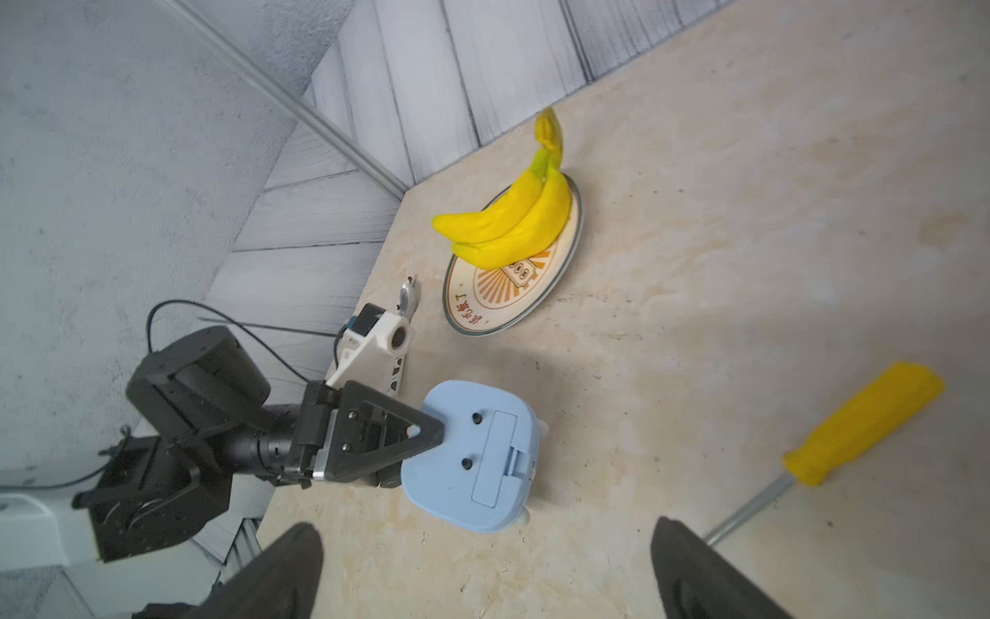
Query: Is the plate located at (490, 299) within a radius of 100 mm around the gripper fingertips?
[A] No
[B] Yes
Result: [A]
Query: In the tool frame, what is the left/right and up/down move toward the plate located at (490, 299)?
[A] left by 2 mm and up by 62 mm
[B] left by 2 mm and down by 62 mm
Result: [B]
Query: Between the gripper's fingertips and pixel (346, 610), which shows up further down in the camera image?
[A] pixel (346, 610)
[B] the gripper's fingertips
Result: [A]
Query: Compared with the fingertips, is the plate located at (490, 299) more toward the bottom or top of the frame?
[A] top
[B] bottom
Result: [A]
